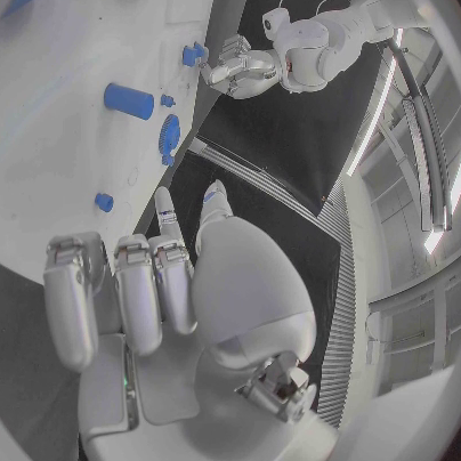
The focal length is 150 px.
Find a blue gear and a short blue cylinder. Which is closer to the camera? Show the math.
Blue gear: at (170, 132), depth ~ 24.2 cm
Short blue cylinder: at (135, 103), depth ~ 8.9 cm
Depths: 8.9 < 24.2
Answer: short blue cylinder
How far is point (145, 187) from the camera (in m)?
0.26
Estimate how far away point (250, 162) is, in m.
1.14
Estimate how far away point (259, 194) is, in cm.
101.2
